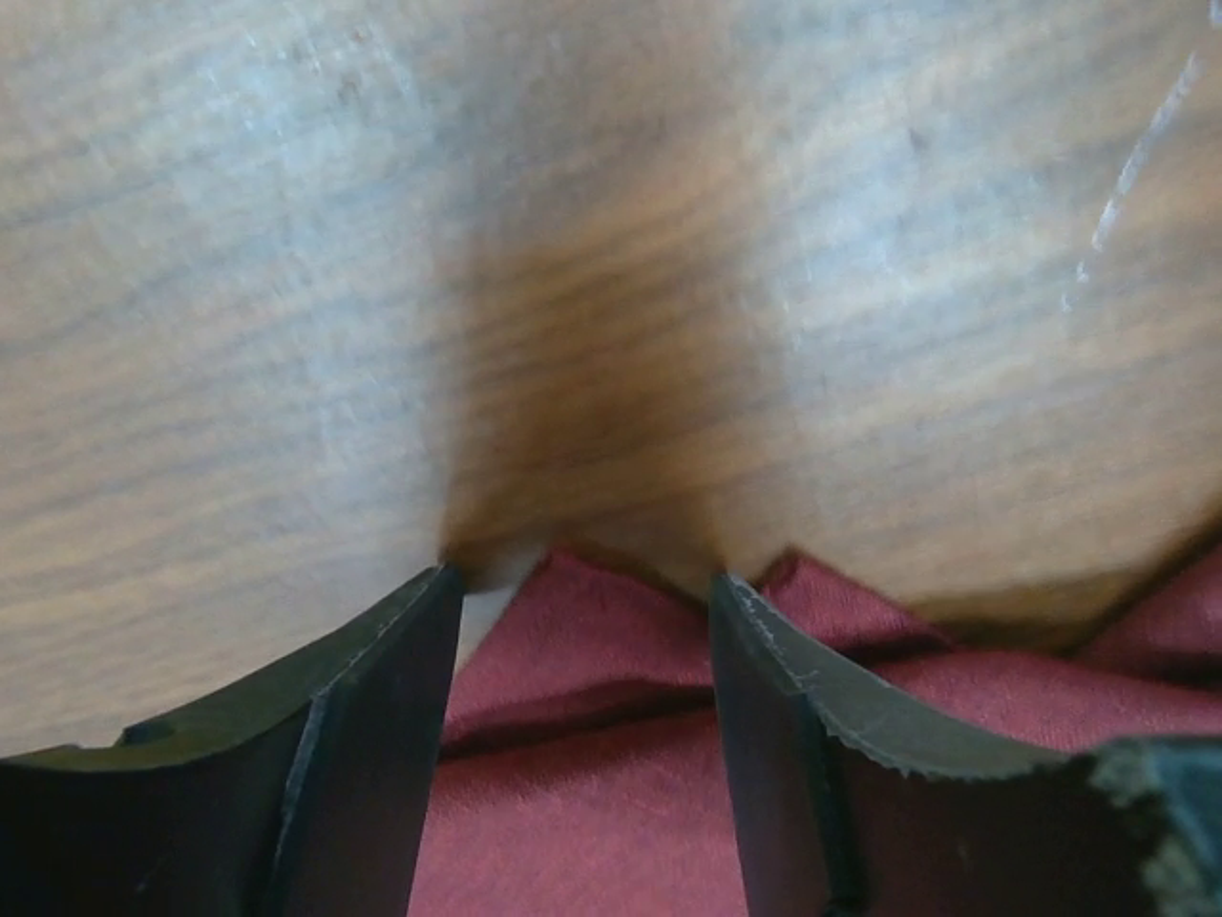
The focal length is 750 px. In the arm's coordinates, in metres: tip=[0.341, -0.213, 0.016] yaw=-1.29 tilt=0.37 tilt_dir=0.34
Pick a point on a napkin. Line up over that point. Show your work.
Napkin: pixel (592, 765)
Where the gripper would land: (582, 584)
Offset right in the picture ≈ 0.002 m
Offset up in the picture ≈ -0.041 m
Picture right, in the arm's axes = (cos(yaw), sin(yaw)) = (cos(-1.29), sin(-1.29)) = (0.277, -0.961)
Picture up, in the arm's axes = (-sin(yaw), cos(yaw)) = (0.961, 0.277)
Move = offset right * picture right + offset up * picture up = 0.002 * (0.277, -0.961) + (-0.041) * (0.961, 0.277) = (-0.039, -0.013) m
New position = tip + move = (0.341, -0.213) + (-0.039, -0.013) = (0.302, -0.226) m
Length of the move = sqrt((-0.039)^2 + (-0.013)^2) = 0.041 m
Lined up before the move (within 0.02 m)? 0.041 >= 0.02, so no
